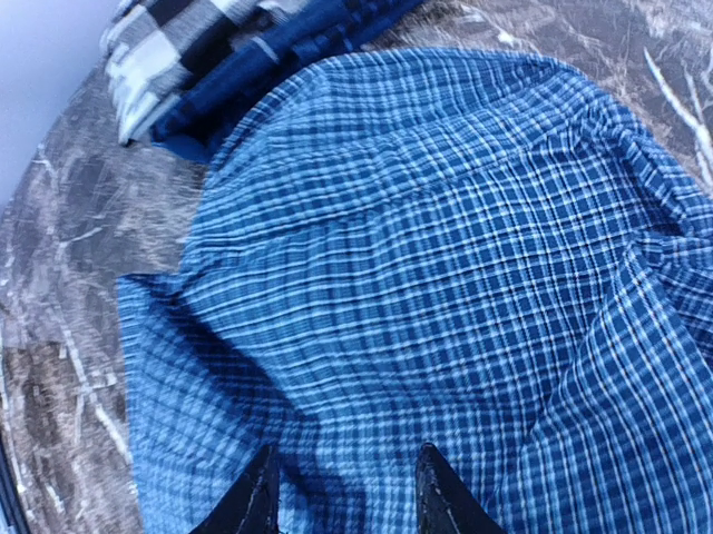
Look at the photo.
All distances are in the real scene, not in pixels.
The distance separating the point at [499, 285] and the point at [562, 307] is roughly 2.2 cm.
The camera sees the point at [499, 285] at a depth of 11.3 cm.
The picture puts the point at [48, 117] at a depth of 36.5 cm.
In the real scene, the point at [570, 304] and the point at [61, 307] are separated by 30.9 cm, point to point.
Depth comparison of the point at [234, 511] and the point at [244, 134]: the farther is the point at [244, 134].
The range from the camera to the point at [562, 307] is 10.5 cm.
